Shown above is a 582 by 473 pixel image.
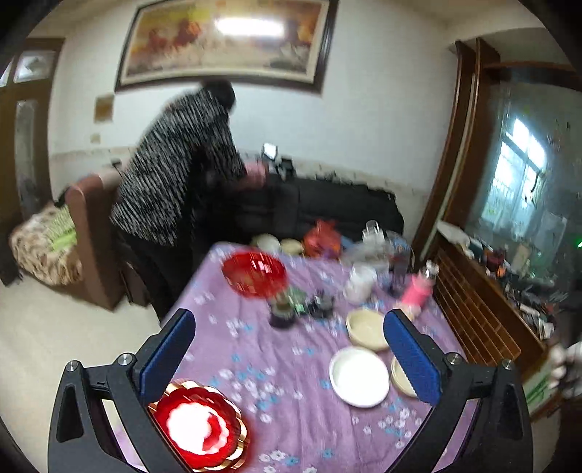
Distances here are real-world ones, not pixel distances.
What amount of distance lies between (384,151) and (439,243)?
0.859m

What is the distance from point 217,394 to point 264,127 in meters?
1.691

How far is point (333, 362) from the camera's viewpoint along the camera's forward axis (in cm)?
41.6

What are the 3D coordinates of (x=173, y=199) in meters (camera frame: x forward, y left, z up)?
(0.724, 0.420, 0.165)

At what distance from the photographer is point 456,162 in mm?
1340

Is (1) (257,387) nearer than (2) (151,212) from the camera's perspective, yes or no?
Yes

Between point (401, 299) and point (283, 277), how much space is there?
43.4 cm

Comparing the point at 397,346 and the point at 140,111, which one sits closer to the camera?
the point at 397,346

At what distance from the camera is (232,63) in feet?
4.104

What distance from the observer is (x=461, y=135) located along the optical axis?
123.8cm

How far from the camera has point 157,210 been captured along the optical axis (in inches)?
28.04

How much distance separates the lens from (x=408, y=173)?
1.699 meters

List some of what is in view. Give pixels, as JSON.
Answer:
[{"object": "red scalloped plate", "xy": [198, 428]}]

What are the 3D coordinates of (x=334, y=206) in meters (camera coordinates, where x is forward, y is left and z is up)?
(1.590, -0.328, 0.278)

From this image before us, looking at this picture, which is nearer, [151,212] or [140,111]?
[151,212]

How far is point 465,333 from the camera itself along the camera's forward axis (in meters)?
0.898

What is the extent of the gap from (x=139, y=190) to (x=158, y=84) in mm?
1421

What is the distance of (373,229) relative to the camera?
1598mm
